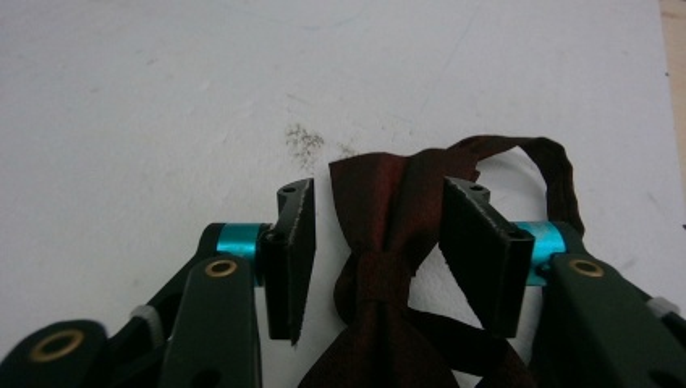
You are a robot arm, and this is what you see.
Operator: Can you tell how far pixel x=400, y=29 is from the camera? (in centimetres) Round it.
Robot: 23 cm
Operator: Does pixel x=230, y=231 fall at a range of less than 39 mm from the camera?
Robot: no
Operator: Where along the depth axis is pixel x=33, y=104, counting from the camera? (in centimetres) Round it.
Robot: 17 cm
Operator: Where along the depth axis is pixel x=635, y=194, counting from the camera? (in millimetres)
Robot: 155 mm
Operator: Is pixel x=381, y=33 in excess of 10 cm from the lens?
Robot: yes
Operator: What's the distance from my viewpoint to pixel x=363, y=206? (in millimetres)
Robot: 119 mm
